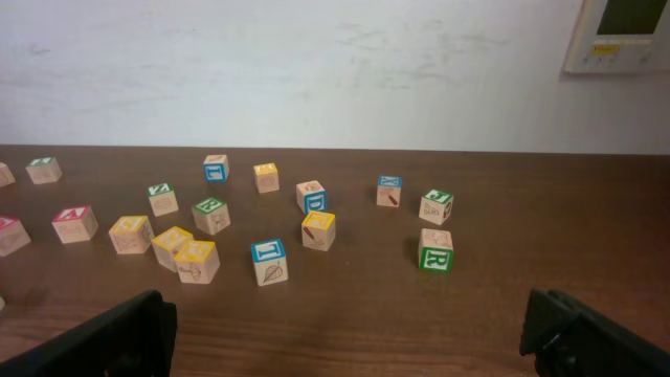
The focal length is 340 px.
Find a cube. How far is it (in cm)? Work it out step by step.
Location: (268, 254)
Edge pixels: (265, 241), (274, 282)
Size in pixels = sqrt((274 - 265)^2 + (282 - 241)^2) = 42 px
True size: about 4.1 cm
Depth = focal length * true size / size in pixels = 340 * 4.1 / 42 = 33.2 cm
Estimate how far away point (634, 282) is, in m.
0.333
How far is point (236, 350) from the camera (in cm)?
27.3
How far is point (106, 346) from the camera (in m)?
0.067
